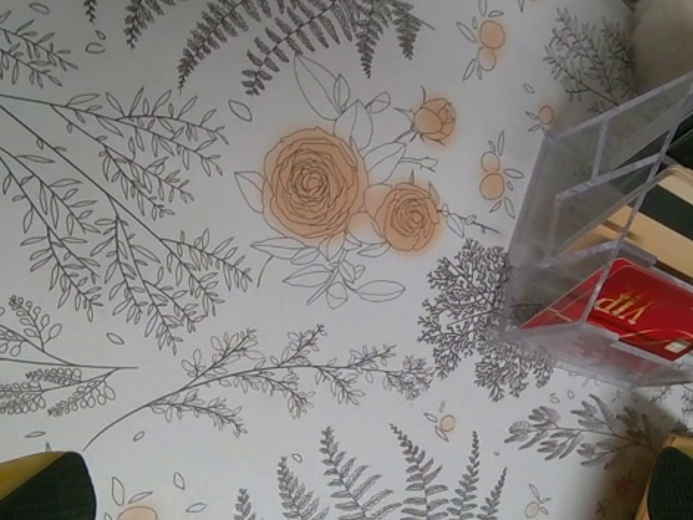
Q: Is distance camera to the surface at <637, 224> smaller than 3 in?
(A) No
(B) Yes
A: A
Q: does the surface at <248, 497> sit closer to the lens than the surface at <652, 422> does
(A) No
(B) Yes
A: B
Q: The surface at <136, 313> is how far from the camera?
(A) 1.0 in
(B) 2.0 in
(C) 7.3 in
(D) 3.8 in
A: C
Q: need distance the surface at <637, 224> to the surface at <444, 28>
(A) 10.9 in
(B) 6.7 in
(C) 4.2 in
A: C
